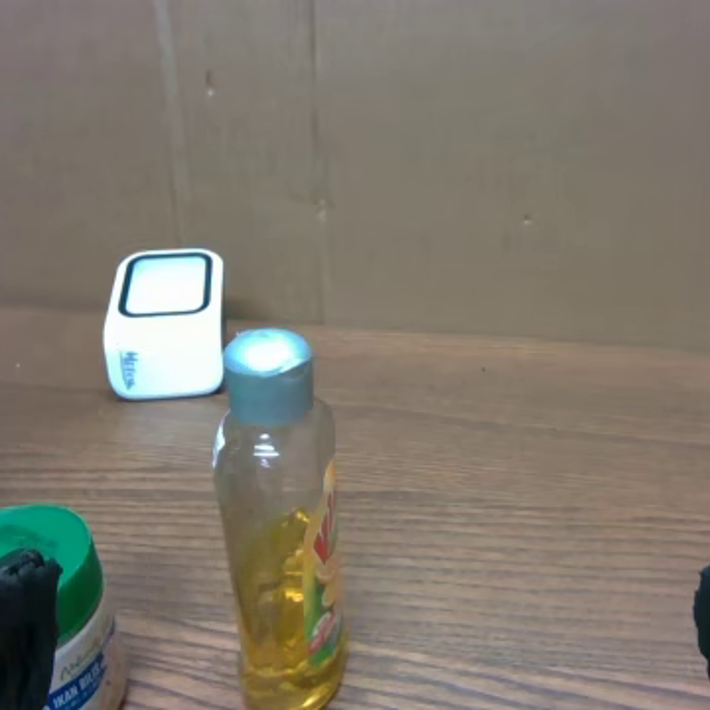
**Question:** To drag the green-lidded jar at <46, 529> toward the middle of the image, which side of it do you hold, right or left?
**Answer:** Right

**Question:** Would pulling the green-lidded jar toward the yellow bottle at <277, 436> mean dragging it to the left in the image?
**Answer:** No

